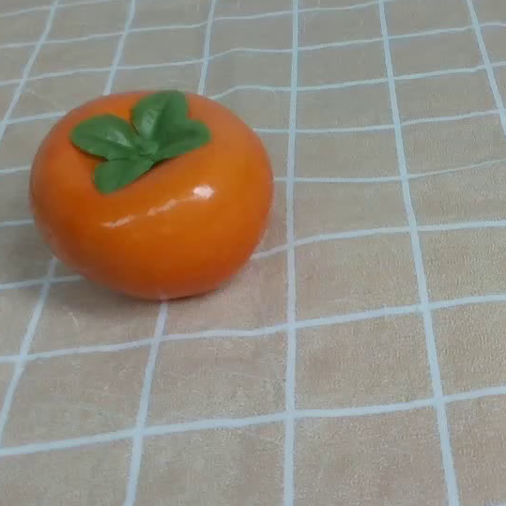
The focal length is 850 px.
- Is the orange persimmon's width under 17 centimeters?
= yep
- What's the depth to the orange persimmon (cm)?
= 28.0
